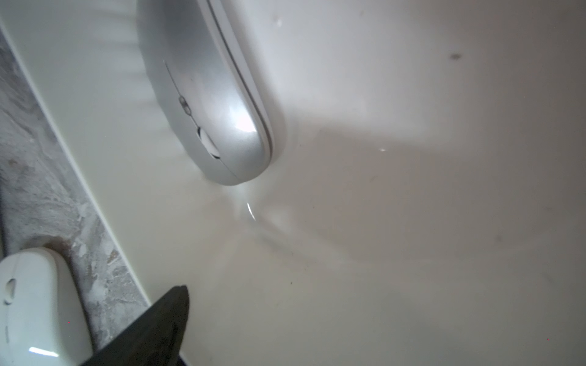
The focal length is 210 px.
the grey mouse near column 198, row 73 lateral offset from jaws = Left 1.5 in.
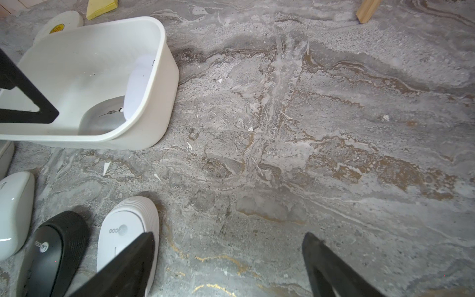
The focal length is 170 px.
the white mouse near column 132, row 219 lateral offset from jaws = Left 3.8 in.
